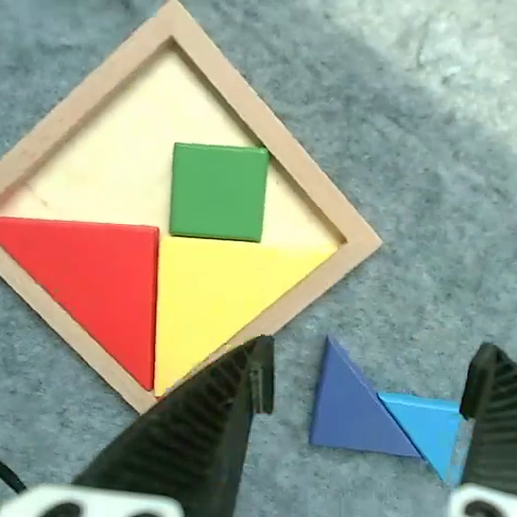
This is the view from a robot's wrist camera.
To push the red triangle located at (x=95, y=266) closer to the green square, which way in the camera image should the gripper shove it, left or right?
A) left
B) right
B) right
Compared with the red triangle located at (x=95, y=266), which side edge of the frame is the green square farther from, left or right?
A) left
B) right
A) left
